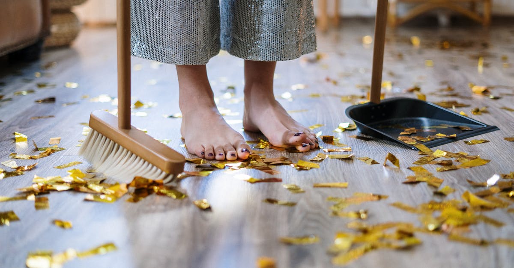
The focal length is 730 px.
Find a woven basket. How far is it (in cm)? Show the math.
Pixel: (62, 29)
Edges: (50, 46), (73, 13)
Size in the image = sqrt((73 - 50)^2 + (46 - 13)^2) = 40 px
True size: about 12.7 cm
Depth = focal length * true size / size in the image = 730 * 12.7 / 40 = 231.8 cm
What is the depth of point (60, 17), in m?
2.260
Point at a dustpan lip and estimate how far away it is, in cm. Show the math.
Pixel: (428, 143)
Edges: (345, 112), (497, 129)
Size in the image = sqrt((497 - 345)^2 + (129 - 112)^2) = 153 px
True size: about 24.7 cm
Depth = focal length * true size / size in the image = 730 * 24.7 / 153 = 117.8 cm
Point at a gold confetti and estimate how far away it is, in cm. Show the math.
Pixel: (300, 240)
Edges: (280, 240), (319, 240)
Size in the image = 319 - 280 = 39 px
True size: about 4.6 cm
Depth = focal length * true size / size in the image = 730 * 4.6 / 39 = 86.1 cm
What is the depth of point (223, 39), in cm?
118.8
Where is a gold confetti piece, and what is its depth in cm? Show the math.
Pixel: (97, 250)
Edges: (76, 255), (115, 245)
Size in the image = sqrt((115 - 76)^2 + (255 - 245)^2) = 40 px
True size: about 4.6 cm
Depth = focal length * true size / size in the image = 730 * 4.6 / 40 = 83.9 cm
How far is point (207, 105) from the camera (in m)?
1.144
